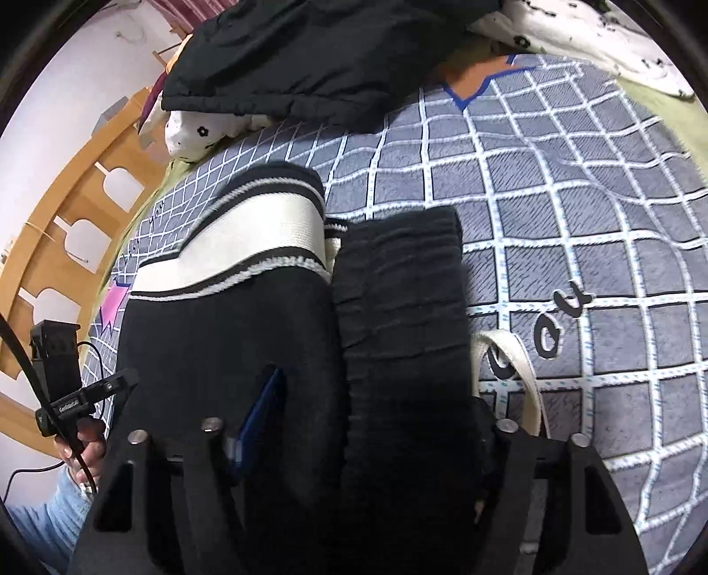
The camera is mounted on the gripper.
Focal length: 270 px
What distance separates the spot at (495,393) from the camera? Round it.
~0.10 m
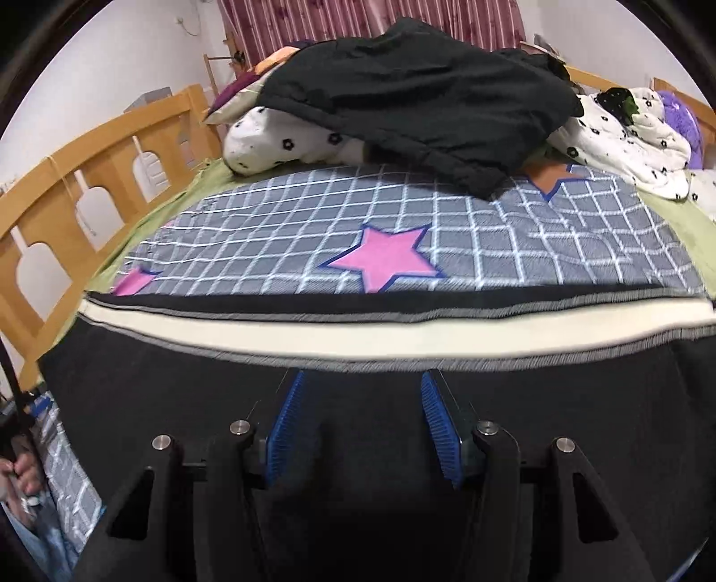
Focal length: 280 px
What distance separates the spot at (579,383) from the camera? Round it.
~0.13 m
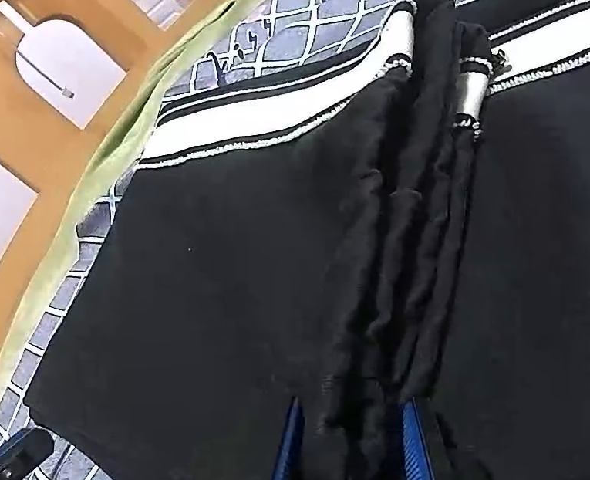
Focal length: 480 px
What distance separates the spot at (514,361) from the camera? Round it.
~0.11 m
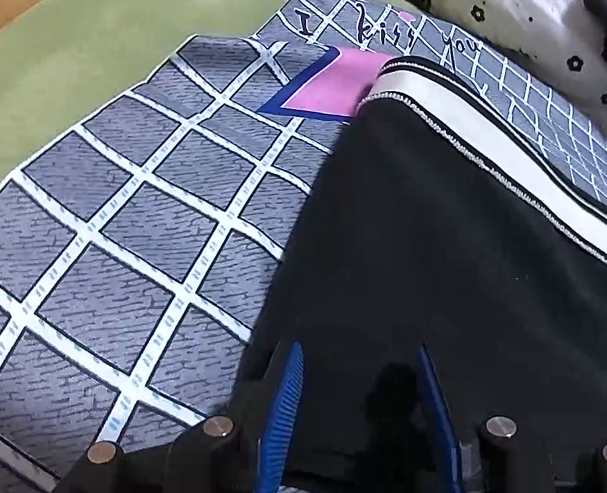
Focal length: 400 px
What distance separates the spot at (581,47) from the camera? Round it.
~0.43 m
